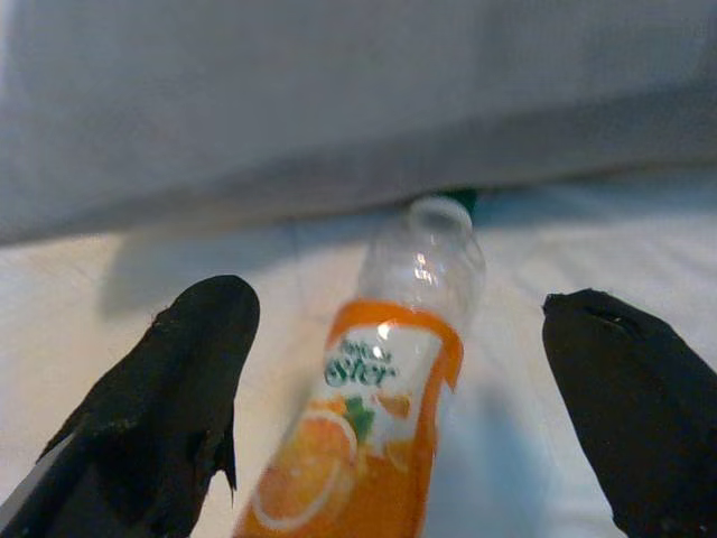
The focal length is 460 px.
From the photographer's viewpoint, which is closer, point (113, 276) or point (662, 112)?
point (662, 112)

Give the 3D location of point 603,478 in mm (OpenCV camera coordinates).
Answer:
(41, 35, 78)

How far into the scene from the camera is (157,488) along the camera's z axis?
0.06m

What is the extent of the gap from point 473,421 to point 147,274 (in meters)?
0.18

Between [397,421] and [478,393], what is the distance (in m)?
0.06

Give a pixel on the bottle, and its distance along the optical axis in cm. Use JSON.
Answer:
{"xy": [374, 432], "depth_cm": 15.0}

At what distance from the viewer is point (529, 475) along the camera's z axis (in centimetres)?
18.0

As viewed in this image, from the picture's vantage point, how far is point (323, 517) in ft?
0.45

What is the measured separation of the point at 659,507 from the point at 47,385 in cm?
26.1

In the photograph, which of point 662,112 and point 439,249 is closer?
point 662,112

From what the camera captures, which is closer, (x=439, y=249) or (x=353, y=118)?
(x=353, y=118)

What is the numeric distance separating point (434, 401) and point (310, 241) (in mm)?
109

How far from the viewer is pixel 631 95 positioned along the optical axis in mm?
132

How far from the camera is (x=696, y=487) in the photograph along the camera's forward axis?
0.06 meters

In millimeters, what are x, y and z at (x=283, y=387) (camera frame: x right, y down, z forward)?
(-35, 52, 207)

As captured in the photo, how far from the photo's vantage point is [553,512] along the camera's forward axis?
174 mm

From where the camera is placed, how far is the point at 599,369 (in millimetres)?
80

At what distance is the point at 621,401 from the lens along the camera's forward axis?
0.07m
